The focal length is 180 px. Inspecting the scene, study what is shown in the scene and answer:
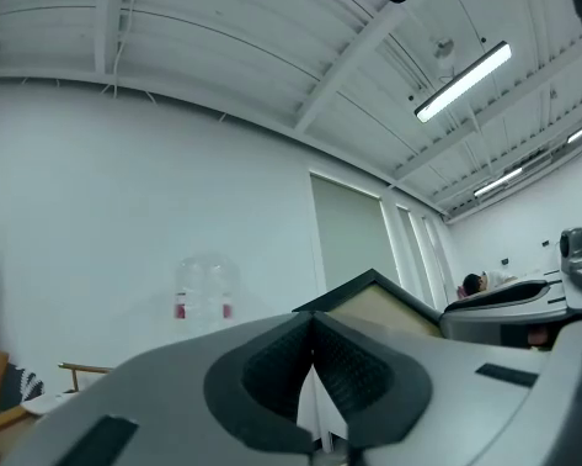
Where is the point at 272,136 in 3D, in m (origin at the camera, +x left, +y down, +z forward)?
(0.205, -1.004, 1.786)

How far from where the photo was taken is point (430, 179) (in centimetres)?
268.7

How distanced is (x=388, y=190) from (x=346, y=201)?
42.27 inches

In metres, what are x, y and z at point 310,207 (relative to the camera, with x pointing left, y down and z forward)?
(-0.178, -0.229, 1.665)

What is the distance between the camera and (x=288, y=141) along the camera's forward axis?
1884 millimetres

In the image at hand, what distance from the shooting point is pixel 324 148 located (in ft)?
6.21

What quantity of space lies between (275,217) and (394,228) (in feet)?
6.10

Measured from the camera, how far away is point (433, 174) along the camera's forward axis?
257.0cm

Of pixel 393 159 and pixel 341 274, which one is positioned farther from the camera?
pixel 393 159

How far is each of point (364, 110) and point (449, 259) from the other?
137.16 inches

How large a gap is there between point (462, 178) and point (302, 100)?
11.071 feet

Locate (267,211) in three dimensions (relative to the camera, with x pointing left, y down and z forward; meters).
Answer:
(0.182, -0.165, 1.424)

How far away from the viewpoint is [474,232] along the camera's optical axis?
10.477ft

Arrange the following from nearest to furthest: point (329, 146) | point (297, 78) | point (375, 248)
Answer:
point (297, 78)
point (329, 146)
point (375, 248)

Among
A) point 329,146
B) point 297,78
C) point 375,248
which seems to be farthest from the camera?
point 375,248

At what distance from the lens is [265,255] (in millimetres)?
1278

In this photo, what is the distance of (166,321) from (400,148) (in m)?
2.95

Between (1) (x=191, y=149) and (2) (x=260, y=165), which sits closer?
(1) (x=191, y=149)

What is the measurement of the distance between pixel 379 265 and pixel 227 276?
1.79 m

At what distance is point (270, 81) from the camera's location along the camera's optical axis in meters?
1.35

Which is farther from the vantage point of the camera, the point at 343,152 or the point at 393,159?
the point at 393,159

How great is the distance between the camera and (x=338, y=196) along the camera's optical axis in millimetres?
2090

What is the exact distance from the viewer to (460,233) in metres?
3.47
